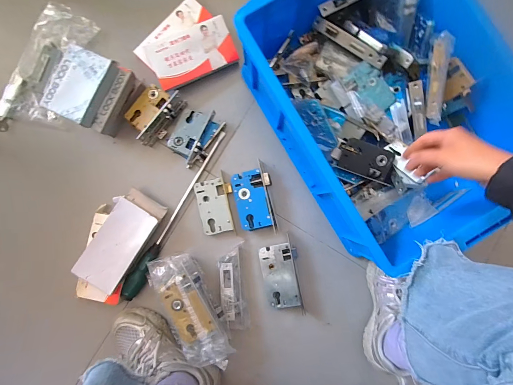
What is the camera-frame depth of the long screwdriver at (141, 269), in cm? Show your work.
Edges: (224, 138), (121, 298)
Real span across the view ~ 39.6 cm
Span in pixels = sqrt((224 - 121)**2 + (298 - 138)**2) = 190 px
Focal length ~ 270 px
Distance from the camera = focal length * real span / span in pixels = 270 * 39.6 / 190 = 56.3 cm
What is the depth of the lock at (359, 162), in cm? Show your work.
Edges: (333, 149), (393, 171)
Real span across the view ~ 12.3 cm
Span in pixels = sqrt((393 - 333)**2 + (171 - 149)**2) = 64 px
Distance from the camera = focal length * real span / span in pixels = 270 * 12.3 / 64 = 51.9 cm
